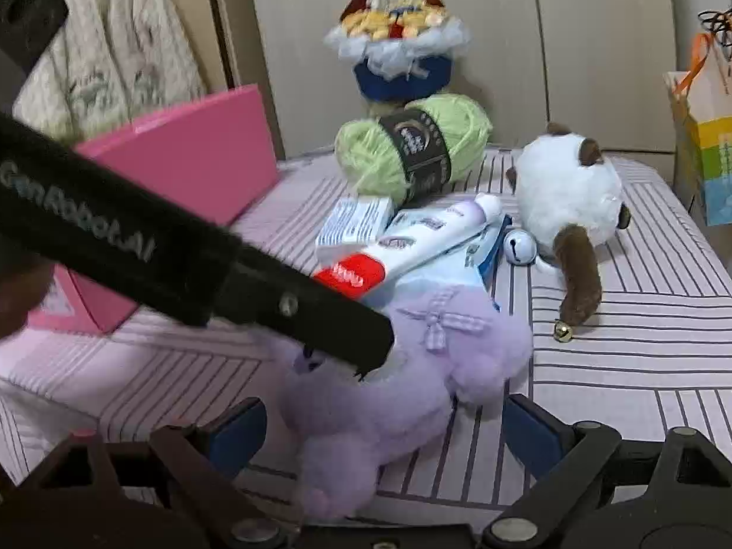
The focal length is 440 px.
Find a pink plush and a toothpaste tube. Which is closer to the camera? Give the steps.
Pink plush: pixel (455, 347), depth: about 15.3 cm
Toothpaste tube: pixel (406, 248), depth: about 21.6 cm
Compare the depths: 15.3 < 21.6
Answer: pink plush
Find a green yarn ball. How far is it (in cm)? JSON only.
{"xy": [367, 155], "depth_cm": 30.7}
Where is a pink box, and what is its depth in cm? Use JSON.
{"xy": [204, 155], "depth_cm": 33.6}
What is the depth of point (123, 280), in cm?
6.6
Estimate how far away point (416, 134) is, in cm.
31.2
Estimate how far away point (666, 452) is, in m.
0.071
